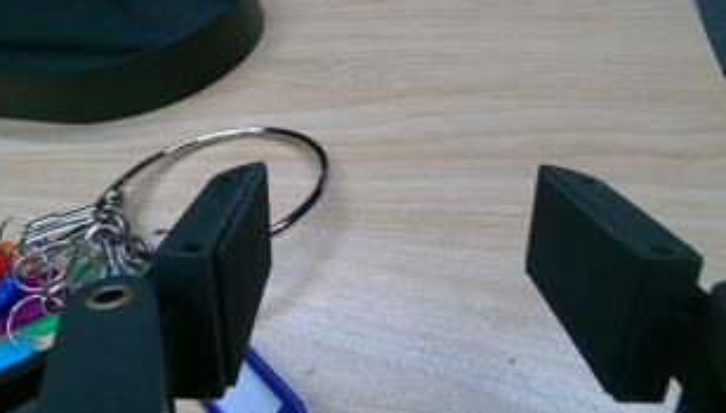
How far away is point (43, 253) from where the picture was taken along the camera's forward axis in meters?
0.17

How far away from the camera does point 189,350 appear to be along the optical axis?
2.91 inches

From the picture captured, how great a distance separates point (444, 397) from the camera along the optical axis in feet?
0.47

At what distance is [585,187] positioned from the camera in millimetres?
92

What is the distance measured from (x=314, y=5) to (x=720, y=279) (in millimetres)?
252

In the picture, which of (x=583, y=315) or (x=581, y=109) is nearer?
(x=583, y=315)

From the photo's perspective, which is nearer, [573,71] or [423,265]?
[423,265]

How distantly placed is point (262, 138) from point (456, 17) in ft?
0.44

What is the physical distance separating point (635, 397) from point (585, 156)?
13.7 cm

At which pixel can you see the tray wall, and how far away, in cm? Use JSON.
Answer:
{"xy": [95, 97], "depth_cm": 23.7}

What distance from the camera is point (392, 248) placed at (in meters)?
0.18

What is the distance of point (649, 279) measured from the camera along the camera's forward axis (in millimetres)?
71

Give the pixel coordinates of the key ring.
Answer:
(236, 135)

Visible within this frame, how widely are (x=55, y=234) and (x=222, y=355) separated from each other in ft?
0.46

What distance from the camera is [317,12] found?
0.30 m

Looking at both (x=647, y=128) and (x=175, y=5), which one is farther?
(x=175, y=5)

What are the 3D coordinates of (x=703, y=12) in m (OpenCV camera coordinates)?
(0.978, -0.555, 1.447)

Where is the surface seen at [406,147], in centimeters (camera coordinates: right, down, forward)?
(1.8, -2.5, 21.3)

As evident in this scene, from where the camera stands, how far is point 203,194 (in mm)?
89
